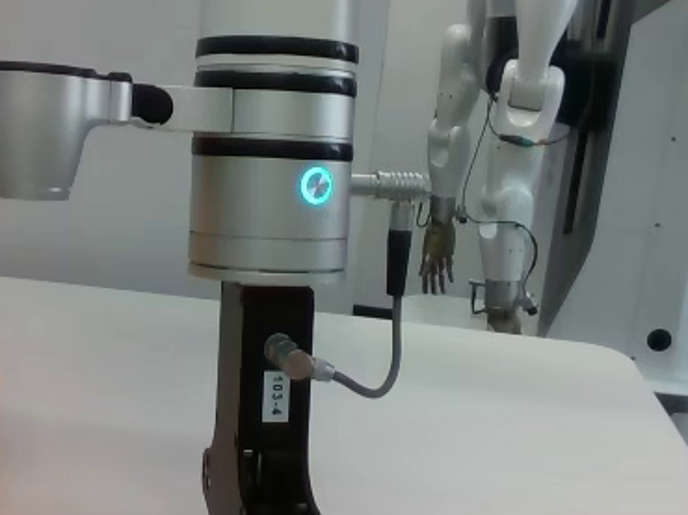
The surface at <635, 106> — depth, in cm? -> The camera is 211.9 centimeters from the surface at <635, 106>.
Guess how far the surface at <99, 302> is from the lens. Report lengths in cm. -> Approximately 82.5 centimeters.
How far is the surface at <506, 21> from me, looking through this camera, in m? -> The surface at <506, 21> sits about 2.150 meters away.
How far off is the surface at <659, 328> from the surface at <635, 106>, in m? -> I'd say 0.435 meters.
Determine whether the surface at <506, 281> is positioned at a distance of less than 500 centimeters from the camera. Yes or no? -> yes
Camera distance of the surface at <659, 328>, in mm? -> Roughly 2248 millimeters from the viewpoint.
